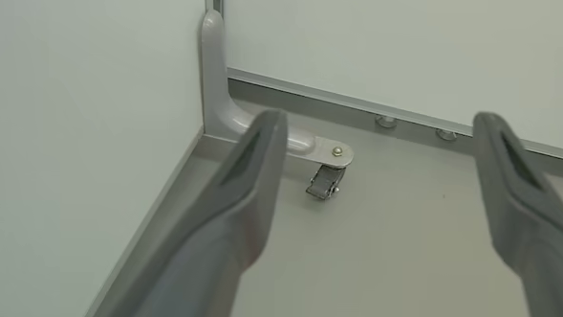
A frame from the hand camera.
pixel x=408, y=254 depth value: 25.1 inches
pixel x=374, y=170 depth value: 28.8 inches
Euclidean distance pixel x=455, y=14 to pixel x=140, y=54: 15.4 inches
